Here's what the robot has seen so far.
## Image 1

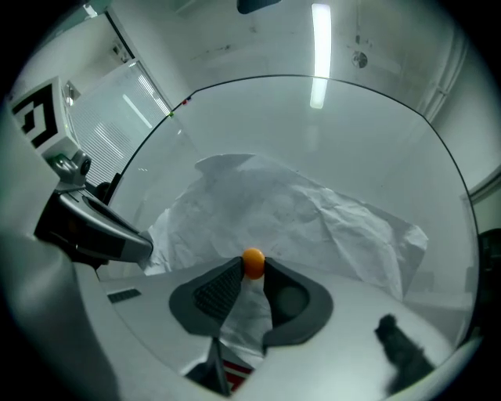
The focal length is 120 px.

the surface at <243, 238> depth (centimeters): 12
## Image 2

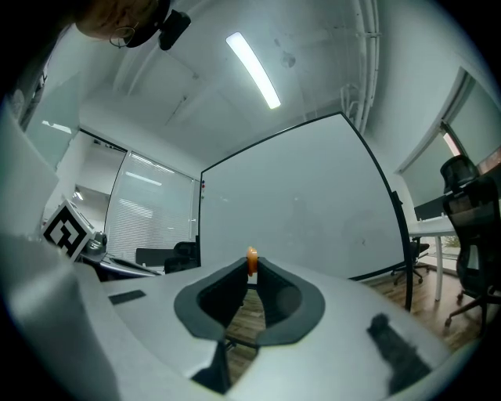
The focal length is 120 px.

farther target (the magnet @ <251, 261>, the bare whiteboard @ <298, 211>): bare whiteboard
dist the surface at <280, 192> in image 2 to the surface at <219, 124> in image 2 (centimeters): 282
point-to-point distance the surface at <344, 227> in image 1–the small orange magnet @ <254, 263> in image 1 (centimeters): 10
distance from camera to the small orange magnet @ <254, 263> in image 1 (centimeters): 11
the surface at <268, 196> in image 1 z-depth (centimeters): 13
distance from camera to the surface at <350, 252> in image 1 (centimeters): 9
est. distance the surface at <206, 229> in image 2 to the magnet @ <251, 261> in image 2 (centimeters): 81
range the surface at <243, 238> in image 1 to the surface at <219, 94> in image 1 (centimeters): 50
